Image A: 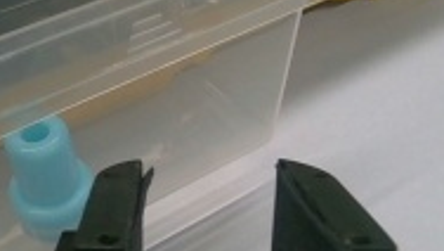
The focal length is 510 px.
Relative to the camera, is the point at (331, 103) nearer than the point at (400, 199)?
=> no
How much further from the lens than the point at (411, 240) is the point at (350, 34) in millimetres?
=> 90
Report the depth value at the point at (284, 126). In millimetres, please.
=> 230
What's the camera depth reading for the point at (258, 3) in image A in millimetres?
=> 123
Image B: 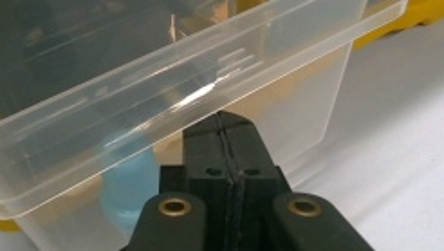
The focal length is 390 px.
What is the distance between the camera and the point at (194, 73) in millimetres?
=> 81
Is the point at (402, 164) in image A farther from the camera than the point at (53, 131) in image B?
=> yes
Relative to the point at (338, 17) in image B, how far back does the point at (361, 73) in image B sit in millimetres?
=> 137
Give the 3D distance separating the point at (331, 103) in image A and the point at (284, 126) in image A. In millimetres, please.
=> 28
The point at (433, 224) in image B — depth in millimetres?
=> 173
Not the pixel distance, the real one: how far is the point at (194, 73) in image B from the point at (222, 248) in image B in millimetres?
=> 36
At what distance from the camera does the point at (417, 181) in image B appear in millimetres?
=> 187
